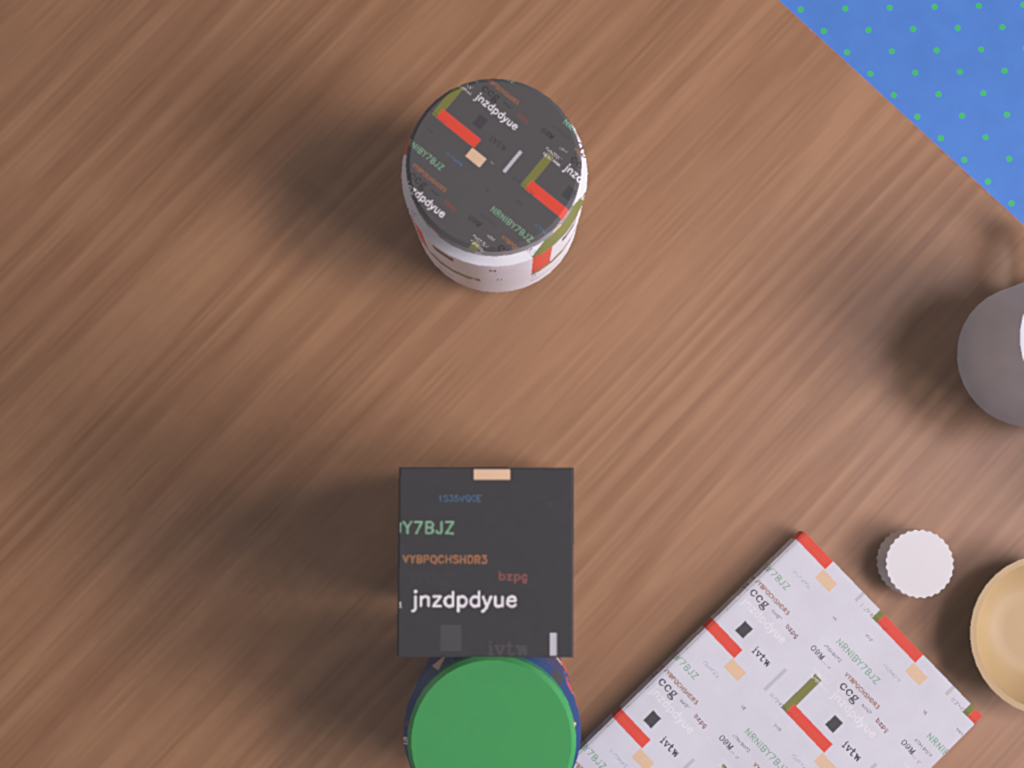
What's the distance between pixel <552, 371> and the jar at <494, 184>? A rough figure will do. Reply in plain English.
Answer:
The jar at <494, 184> lies at a distance from pixel <552, 371> of about 13 centimetres.
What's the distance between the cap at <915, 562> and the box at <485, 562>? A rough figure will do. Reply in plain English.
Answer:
The box at <485, 562> lies at a distance from the cap at <915, 562> of about 28 centimetres.
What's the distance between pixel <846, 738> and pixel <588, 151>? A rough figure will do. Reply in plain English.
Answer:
Pixel <588, 151> lies at a distance from pixel <846, 738> of about 33 centimetres.
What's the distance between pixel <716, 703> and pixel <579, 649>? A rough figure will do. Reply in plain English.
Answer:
Pixel <579, 649> lies at a distance from pixel <716, 703> of about 7 centimetres.
